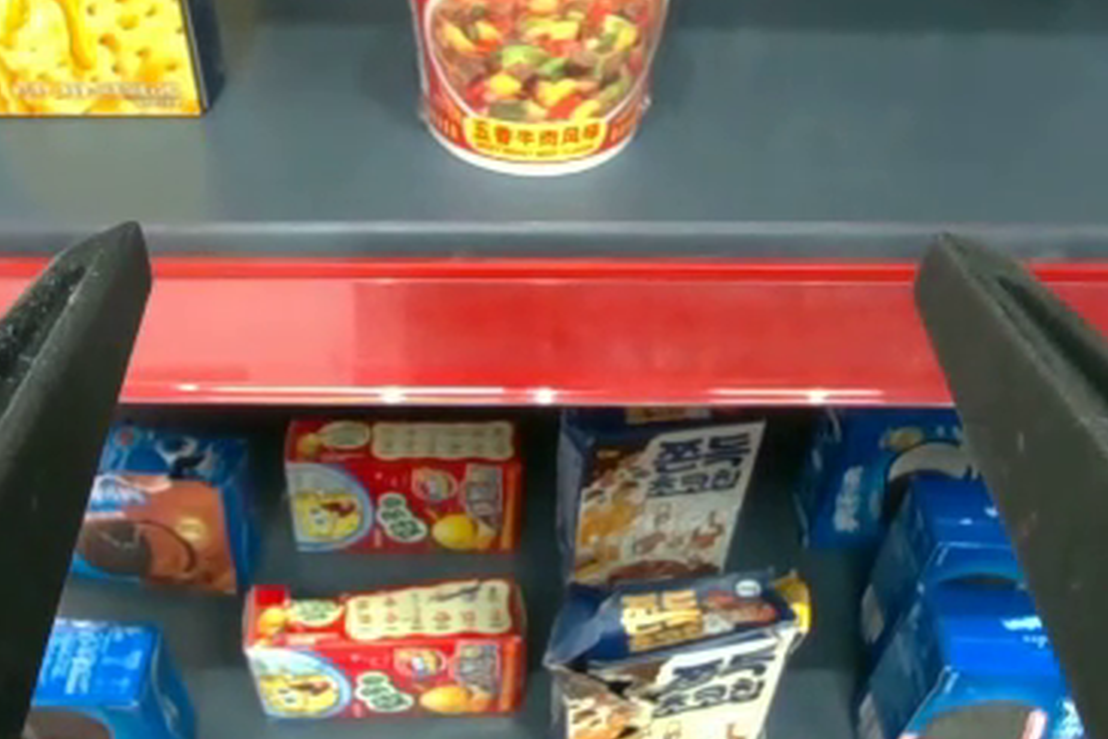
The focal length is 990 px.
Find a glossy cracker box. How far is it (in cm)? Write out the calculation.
Location: (404, 486)
Opposite edges: (288, 484), (518, 488)
Span in the image = √((518 − 288)² + (488 − 484)²) = 230 px
Actual span ≈ 14.7 cm
Depth = focal length × actual span / span in the image = 990 × 14.7 / 230 = 63.3 cm
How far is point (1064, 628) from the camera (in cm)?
9.4
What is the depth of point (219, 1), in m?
0.365
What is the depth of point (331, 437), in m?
0.625
